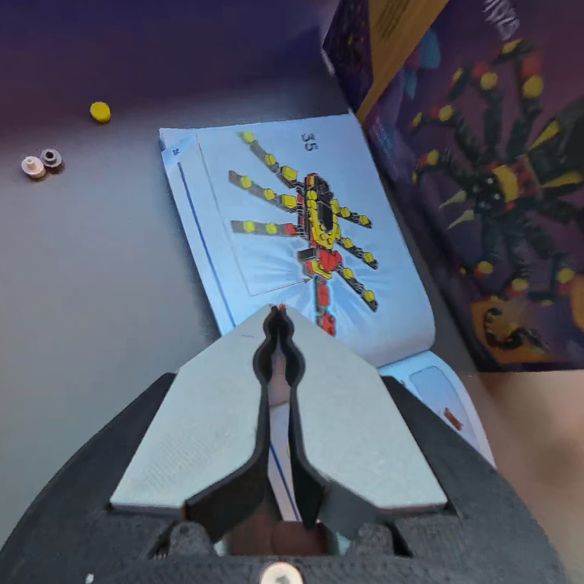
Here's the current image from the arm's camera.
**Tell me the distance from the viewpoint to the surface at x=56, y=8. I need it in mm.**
179

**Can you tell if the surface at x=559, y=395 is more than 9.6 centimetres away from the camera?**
yes

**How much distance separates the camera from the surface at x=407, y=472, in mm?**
67

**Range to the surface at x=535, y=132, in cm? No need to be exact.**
13

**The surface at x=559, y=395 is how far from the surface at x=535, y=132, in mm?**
154

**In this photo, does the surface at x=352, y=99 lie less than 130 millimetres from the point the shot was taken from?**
no

